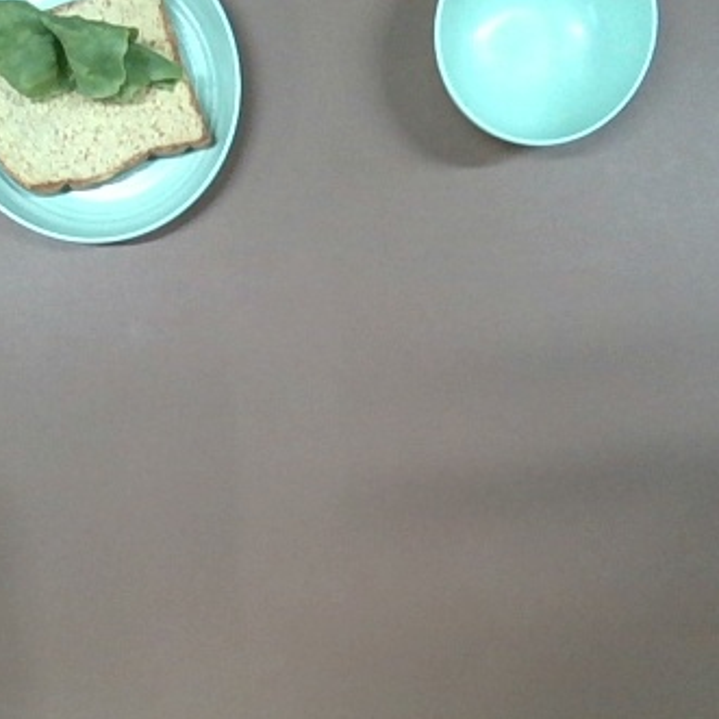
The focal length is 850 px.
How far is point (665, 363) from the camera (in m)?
0.603
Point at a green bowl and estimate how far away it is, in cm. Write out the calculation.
Pixel: (546, 16)
Edges: (435, 36), (654, 36)
Apparent size = 654 − 435 = 219 px
Real size ≈ 13.5 cm
Depth = focal length × real size / apparent size = 850 × 13.5 / 219 = 52.4 cm
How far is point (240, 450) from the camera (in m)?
0.619
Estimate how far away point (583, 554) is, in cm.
63.3
